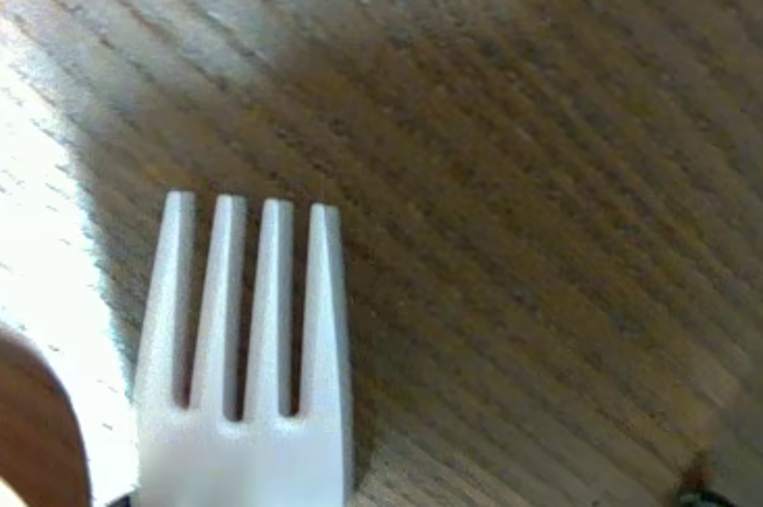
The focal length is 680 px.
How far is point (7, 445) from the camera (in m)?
0.091
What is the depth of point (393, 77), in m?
0.069
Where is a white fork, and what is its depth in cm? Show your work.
Pixel: (238, 497)
Opposite edges: (137, 424), (349, 428)
Size in the image = √((349 - 137)² + (428 - 424)²) = 212 px
Actual size ≈ 2.4 cm
Depth = focal length · actual size / size in the image = 680 · 2.4 / 212 = 7.7 cm
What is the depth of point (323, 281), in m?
0.076
